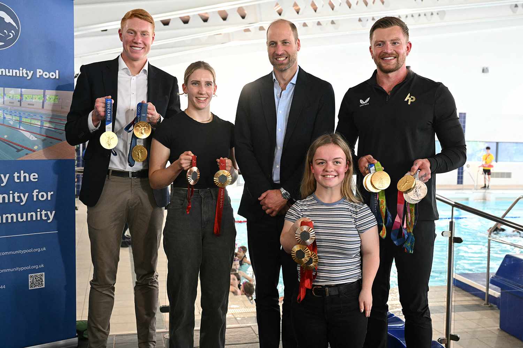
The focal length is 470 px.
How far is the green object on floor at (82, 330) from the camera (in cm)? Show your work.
Opposite edges: (81, 320), (82, 338)
Physical size ≈ 11.7 cm
Apparent size = √((82 − 81)² + (338 − 320)²) = 18 px
Depth = focal length × physical size ÷ apparent size = 470 × 11.7 ÷ 18 = 305.5 cm
